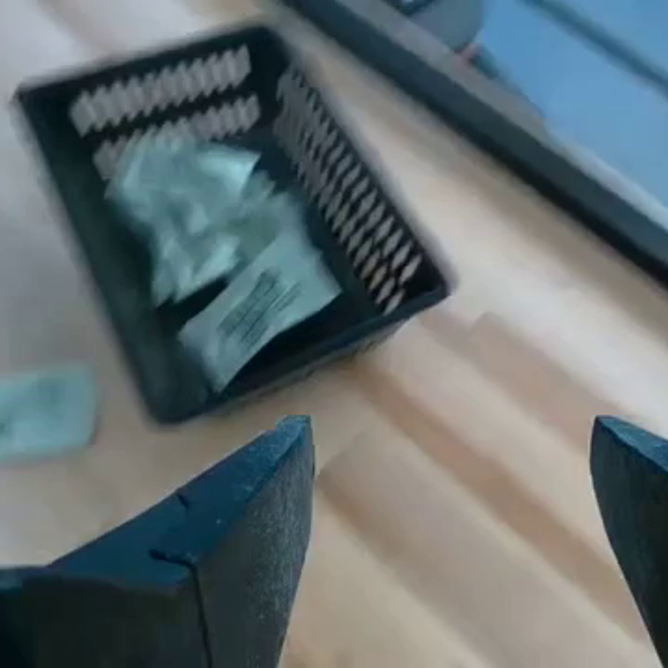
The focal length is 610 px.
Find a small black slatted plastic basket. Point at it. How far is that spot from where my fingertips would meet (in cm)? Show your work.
Where the fingertips would meet: at (464, 437), depth ~ 10.9 cm
Small black slatted plastic basket: at (222, 88), depth ~ 27.4 cm
Forward = object depth - fingertip depth = 27.4 - 10.9 = 16.5 cm
Right of the fingertips ~ -9.4 cm
Down from the fingertips ~ -13.0 cm
Total distance = sqrt(forward**2 + right**2 + down**2) = sqrt(16.5**2 + (-9.4)**2 + (-13.0)**2) = 23.0 cm
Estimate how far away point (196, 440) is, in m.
0.238
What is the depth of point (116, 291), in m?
0.213
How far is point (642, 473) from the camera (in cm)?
8.7
